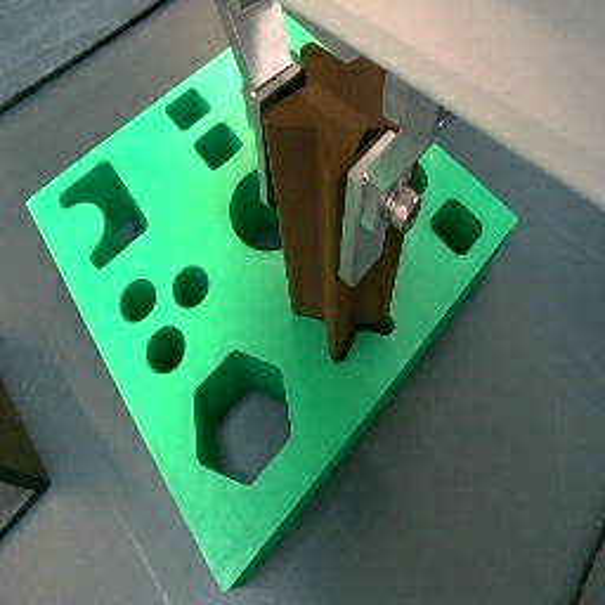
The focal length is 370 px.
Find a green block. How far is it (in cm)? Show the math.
Pixel: (147, 235)
Edges: (72, 165), (380, 405)
Apparent span = √((380 - 72)² + (405 - 165)²) = 390 px
Actual span ≈ 24.1 cm
Distance = focal length · actual span / apparent span = 370 · 24.1 / 390 = 22.9 cm
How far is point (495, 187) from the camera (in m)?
0.303
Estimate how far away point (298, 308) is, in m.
0.193
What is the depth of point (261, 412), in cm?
24.3
